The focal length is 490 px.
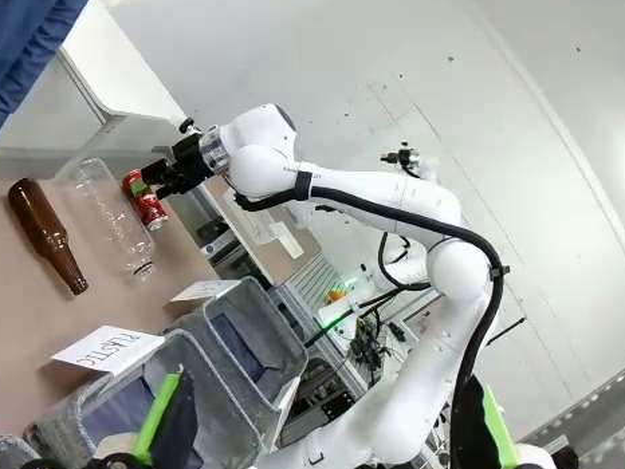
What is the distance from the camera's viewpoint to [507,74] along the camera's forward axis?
118.76 inches

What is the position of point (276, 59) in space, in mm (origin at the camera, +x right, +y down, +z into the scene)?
(-242, -1245, 3304)

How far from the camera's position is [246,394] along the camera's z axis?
2.419ft

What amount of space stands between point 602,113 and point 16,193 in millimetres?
2797

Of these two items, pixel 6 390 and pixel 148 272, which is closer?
pixel 6 390

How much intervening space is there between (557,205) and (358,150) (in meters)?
1.412

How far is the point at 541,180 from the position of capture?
9.941 ft

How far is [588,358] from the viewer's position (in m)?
3.035

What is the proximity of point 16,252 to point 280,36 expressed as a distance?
2944 mm

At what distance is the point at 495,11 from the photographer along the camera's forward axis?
9.146 ft

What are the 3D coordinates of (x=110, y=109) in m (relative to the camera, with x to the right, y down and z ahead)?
(-0.530, -0.340, 1.188)

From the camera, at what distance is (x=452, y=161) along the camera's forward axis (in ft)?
10.329

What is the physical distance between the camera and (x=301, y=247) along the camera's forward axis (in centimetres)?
241.7

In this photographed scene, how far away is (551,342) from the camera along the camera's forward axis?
308.9 cm

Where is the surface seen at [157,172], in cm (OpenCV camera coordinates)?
(-31.0, -12.8, 94.1)

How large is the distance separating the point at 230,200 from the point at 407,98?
1697 millimetres

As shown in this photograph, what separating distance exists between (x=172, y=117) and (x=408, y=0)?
228.5cm

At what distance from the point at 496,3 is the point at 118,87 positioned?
2.443 m

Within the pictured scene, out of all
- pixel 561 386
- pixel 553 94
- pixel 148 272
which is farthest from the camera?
pixel 561 386

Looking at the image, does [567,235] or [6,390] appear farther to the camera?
[567,235]

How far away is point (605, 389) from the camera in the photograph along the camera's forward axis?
299.3cm

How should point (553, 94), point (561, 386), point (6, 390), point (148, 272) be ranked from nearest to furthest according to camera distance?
point (6, 390), point (148, 272), point (553, 94), point (561, 386)
